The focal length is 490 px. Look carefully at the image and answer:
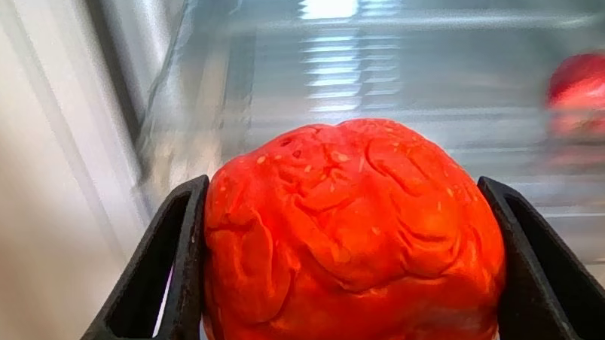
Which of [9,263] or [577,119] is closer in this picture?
[577,119]

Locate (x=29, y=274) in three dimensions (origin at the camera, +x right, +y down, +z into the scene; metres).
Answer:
(-0.432, 0.164, 0.761)

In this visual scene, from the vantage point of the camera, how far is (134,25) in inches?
18.79

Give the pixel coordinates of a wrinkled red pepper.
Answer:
(349, 266)

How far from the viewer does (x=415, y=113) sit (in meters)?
0.563

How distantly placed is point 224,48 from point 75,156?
0.754 feet

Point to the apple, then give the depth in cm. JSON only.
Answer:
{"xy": [589, 89], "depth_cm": 46.3}

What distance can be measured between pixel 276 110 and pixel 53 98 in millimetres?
246

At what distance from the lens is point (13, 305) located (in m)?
0.815

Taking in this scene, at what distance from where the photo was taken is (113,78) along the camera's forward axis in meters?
0.539

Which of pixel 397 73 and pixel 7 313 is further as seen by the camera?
pixel 7 313

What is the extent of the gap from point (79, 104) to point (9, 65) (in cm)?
7.5

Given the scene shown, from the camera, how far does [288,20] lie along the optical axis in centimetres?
58.3

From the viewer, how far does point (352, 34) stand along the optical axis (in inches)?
23.60

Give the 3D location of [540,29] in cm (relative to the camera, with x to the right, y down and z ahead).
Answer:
(28.1, -16.6, 59.4)

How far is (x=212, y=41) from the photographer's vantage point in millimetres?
542

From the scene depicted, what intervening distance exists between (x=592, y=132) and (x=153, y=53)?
44.3cm

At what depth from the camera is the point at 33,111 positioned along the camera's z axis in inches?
21.96
